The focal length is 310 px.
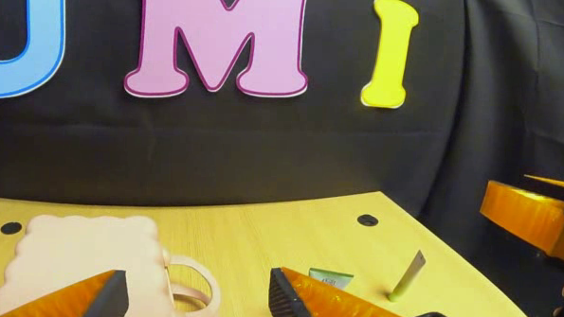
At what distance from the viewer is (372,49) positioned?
2.064ft

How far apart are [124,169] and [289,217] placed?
412mm

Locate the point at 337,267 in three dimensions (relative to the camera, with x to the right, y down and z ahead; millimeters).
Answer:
(127, 252, 588)

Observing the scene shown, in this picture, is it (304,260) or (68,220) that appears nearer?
(68,220)

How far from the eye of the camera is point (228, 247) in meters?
0.599

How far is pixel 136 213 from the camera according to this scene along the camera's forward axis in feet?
2.100

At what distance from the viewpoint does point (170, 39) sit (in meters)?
0.469

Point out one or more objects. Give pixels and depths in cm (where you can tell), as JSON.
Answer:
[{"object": "slim upright tube", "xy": [408, 275], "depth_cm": 46.7}, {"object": "small flat green-and-white sachet", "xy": [330, 277]}]

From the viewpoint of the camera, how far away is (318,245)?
0.650 m

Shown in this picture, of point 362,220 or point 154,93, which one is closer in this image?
point 154,93

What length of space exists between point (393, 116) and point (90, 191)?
77.3 centimetres

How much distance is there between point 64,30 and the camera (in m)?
0.381

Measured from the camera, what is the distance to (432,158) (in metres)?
0.902

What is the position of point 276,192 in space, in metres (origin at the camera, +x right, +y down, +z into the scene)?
(-0.012, 0.096, 0.749)

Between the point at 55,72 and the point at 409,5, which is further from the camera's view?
the point at 409,5

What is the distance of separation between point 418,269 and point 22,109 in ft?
2.615

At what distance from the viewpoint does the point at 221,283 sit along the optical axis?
497mm

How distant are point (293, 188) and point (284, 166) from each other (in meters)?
0.088
